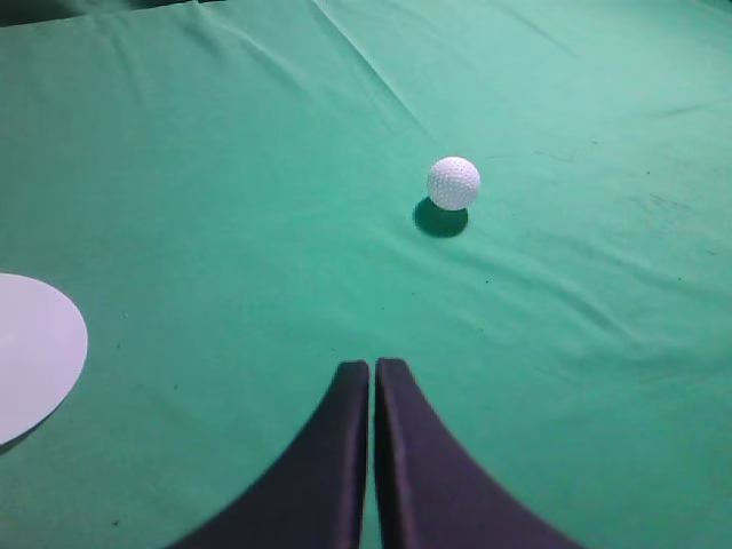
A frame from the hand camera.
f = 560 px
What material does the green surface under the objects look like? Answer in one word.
Fabric
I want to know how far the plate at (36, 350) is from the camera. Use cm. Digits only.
32.0
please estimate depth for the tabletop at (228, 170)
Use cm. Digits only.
44.6
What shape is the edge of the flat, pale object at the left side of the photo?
Its visible edge is curved, like part of a circle.
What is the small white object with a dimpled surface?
A golf ball
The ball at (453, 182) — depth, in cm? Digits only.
40.7
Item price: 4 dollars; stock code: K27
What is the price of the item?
The item's price is 4 dollars.
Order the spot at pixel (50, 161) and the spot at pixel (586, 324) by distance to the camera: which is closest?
spot at pixel (586, 324)
